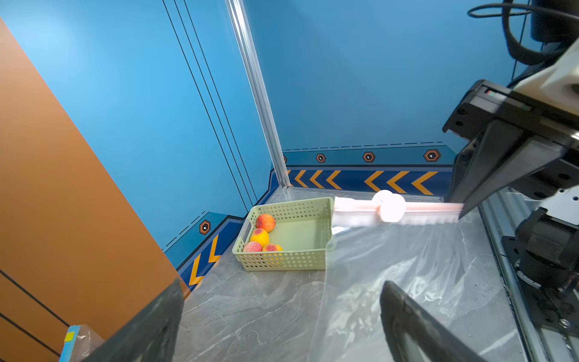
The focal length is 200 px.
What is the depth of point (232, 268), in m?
0.643
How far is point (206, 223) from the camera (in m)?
0.680
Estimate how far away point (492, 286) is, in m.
0.419
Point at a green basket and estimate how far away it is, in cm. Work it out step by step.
Location: (302, 231)
Endpoints: (238, 235), (331, 233)
Size in pixels = sqrt((331 - 238)^2 + (235 - 233)^2) = 93 px
Real size: about 29.7 cm
Distance = focal length * real size / size in pixels = 200 * 29.7 / 93 = 63.9 cm
